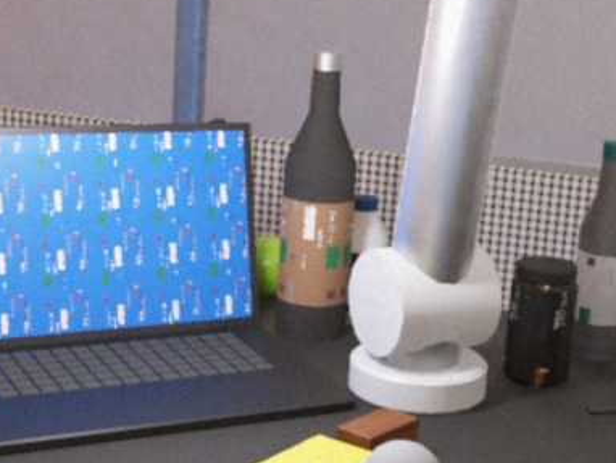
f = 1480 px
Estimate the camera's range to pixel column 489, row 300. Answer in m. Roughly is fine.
1.4 m

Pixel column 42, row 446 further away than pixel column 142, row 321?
No

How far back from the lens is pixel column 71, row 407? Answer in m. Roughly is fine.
1.3 m

